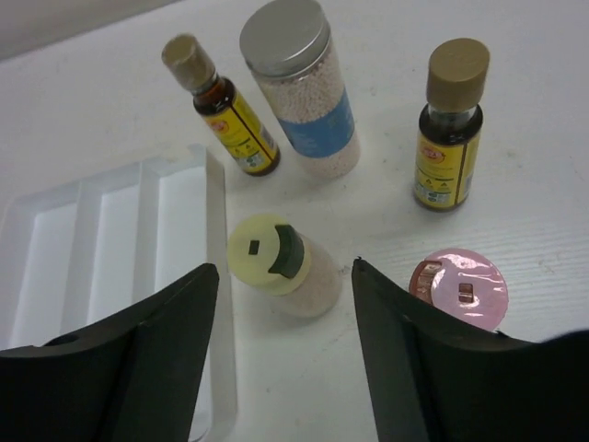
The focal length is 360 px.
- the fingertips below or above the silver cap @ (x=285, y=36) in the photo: below
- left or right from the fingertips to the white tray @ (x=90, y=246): left
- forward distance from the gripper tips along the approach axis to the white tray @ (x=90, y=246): 16 centimetres
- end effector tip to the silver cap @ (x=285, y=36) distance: 15 centimetres
